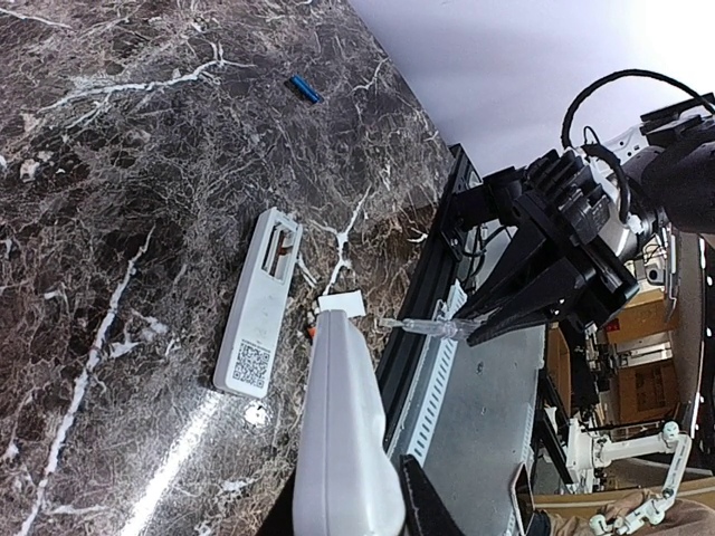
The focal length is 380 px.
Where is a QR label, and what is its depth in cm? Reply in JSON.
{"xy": [251, 363], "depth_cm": 25.2}
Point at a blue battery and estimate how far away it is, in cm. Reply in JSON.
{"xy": [296, 80], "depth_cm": 39.2}
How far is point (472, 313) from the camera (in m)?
0.232
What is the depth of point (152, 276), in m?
0.234
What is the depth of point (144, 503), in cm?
18.5
